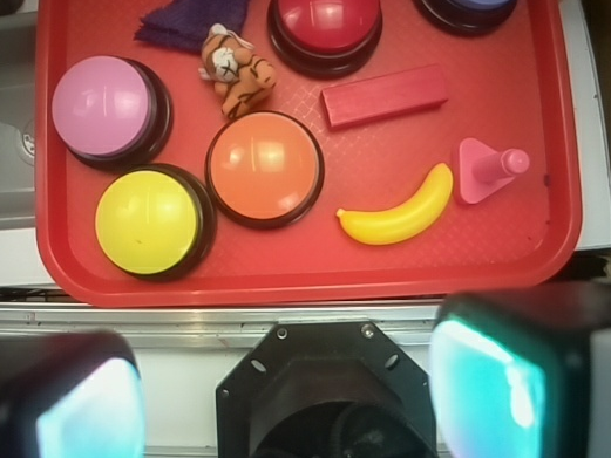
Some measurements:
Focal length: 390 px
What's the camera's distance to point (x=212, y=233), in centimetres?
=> 28.0
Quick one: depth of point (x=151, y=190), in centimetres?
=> 25.1
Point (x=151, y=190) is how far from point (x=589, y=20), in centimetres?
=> 39.1
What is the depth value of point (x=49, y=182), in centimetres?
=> 27.1
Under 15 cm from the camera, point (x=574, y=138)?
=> No
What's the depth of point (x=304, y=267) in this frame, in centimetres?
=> 29.1
